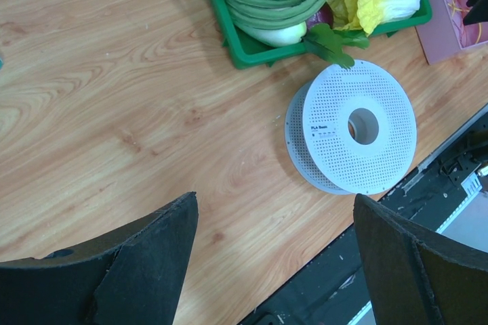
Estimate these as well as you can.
> Please say if the spool is on the left or right of the tool.
A) right B) left
A) right
> The green vegetable tray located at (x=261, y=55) — how far ahead of the fingertips along the approach axis?
A) 16.3 in B) 10.7 in
B) 10.7 in
> Relative to where the hand is now, is the green vegetable tray left or right?
A) left B) right
A) left
> Is the spool beyond where the jaws end up after a 5.4 in advance along their pointing direction?
A) Yes B) No
A) Yes
